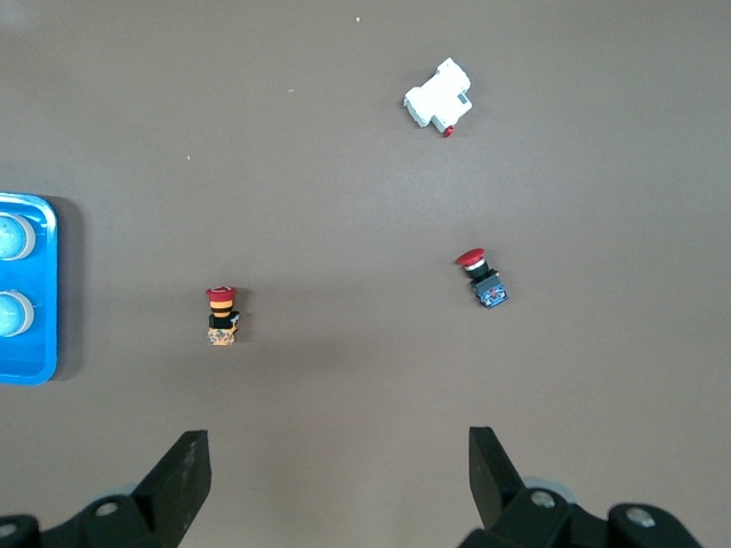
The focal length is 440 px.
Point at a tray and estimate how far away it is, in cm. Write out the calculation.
Location: (46, 285)
Endpoints: (29, 195), (29, 385)
Size in pixels = 385 - 195 = 190 px
Real size ≈ 25.9 cm
Distance from the camera = focal length * real size / size in pixels = 440 * 25.9 / 190 = 60.0 cm
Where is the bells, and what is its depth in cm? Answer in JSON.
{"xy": [9, 236], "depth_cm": 58.5}
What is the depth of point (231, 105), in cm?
59.5
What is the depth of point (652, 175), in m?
0.60
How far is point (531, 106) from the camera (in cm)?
59.0
